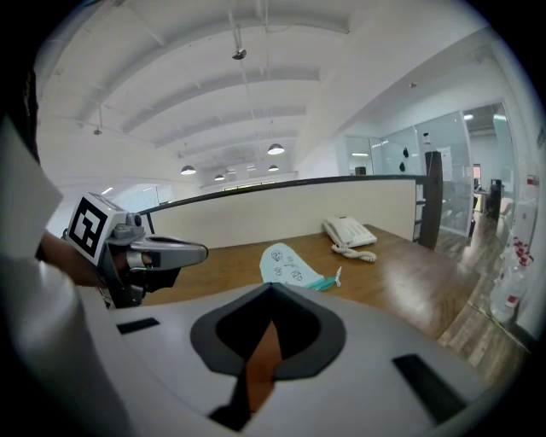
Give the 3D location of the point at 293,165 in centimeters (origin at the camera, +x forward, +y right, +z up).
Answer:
(511.9, 74.6, 229.3)

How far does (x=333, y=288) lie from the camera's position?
0.278 metres

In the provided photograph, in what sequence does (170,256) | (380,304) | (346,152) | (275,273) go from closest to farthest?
1. (170,256)
2. (380,304)
3. (275,273)
4. (346,152)

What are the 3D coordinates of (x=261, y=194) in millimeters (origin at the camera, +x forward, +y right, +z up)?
(609, -66, 123)

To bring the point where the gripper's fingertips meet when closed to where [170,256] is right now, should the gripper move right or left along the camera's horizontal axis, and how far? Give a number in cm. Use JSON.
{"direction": "left", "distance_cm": 12.4}

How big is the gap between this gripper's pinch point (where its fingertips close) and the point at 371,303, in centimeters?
26.0

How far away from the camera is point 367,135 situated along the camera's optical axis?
2919mm

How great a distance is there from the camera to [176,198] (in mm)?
4429

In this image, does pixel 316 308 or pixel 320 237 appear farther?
pixel 320 237

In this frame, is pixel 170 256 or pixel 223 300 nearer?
pixel 223 300

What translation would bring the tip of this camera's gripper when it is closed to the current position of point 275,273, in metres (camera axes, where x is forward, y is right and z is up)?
(0.214, 0.009, -0.087)

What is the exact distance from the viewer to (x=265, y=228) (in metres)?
0.642

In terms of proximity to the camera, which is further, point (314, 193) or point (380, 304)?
point (314, 193)

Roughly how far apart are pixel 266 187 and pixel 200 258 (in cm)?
49.7

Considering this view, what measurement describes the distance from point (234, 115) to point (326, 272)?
4483 millimetres

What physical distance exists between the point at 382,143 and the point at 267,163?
4.225 m

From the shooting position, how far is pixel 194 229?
62.5 cm

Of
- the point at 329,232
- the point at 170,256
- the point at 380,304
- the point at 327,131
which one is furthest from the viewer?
the point at 327,131

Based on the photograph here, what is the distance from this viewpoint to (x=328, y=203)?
633 millimetres

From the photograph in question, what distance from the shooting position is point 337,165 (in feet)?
10.279

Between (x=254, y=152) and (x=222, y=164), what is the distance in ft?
4.714

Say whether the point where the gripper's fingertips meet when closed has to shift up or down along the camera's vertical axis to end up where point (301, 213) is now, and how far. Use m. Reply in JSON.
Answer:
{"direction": "up", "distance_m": 0.083}

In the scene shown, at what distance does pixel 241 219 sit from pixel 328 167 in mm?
3630

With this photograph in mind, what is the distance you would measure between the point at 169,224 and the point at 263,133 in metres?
4.701

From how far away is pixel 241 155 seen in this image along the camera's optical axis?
4.918 metres

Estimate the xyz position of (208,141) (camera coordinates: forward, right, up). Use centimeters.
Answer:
(388.9, -238.8, 281.9)

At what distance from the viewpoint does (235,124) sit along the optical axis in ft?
11.316
